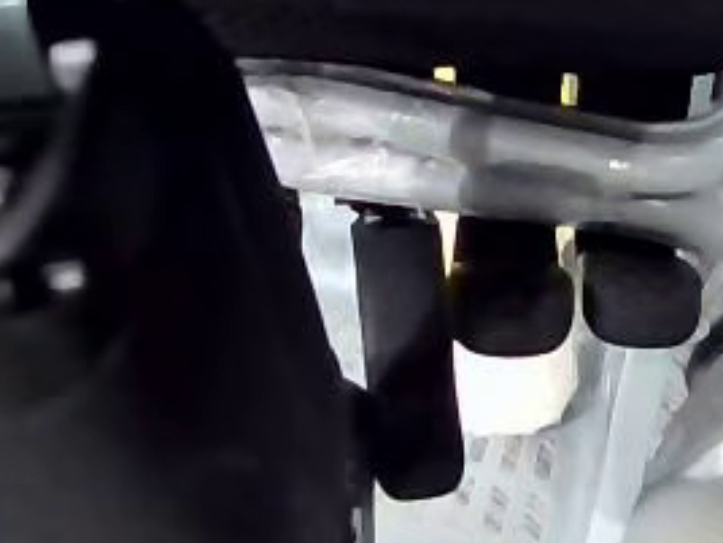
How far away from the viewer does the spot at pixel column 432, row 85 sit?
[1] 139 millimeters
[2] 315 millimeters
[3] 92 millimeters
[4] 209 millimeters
3
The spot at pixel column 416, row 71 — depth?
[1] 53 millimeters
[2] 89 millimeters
2
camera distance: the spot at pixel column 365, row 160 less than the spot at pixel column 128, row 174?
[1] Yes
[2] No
2
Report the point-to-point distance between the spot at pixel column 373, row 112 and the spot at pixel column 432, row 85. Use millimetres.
8 millimeters.
